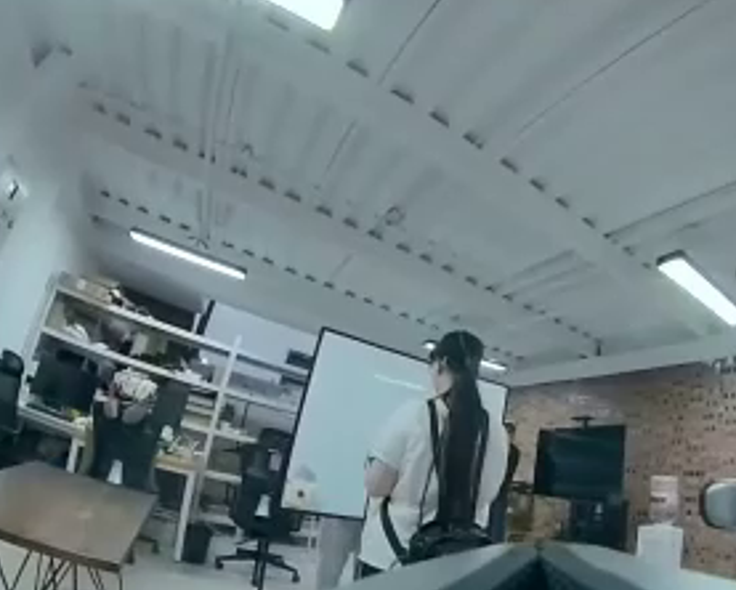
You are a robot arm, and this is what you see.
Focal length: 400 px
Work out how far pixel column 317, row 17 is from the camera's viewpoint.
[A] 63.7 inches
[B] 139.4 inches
[A] 63.7 inches
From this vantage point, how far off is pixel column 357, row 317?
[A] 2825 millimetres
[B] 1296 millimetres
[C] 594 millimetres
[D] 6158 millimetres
[D] 6158 millimetres
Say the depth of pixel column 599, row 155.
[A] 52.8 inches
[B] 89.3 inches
[B] 89.3 inches
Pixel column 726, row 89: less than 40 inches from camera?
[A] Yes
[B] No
[B] No
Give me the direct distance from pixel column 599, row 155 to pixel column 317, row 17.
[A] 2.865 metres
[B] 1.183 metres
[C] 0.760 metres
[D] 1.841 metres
[D] 1.841 metres
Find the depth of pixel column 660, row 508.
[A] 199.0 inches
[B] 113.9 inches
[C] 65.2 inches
[B] 113.9 inches
